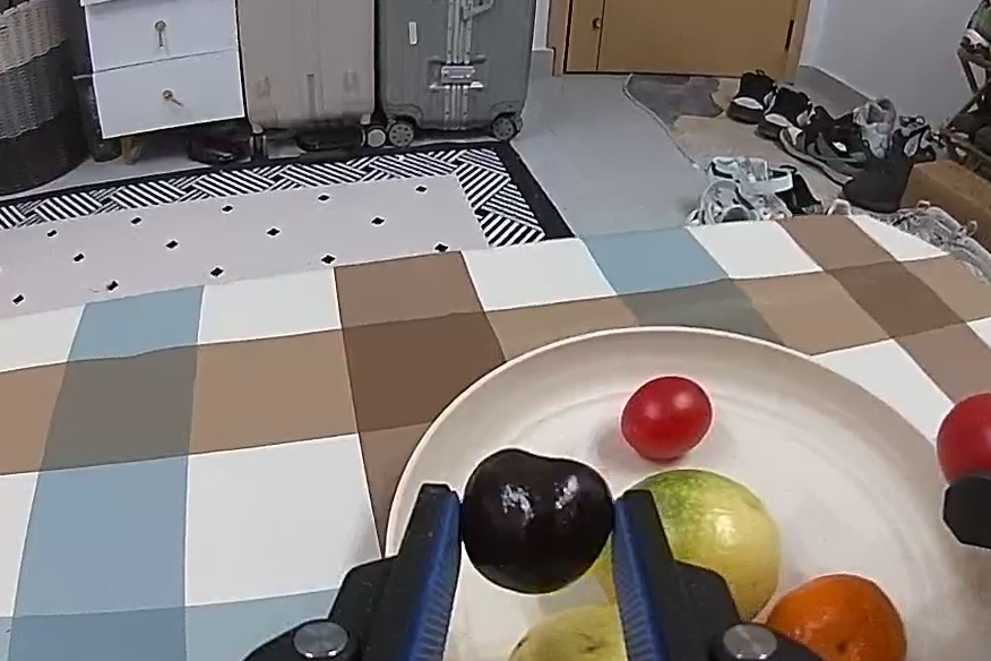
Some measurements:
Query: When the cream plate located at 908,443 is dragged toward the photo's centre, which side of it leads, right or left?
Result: Left.
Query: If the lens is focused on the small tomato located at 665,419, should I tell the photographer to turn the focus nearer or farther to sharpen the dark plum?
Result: Nearer.
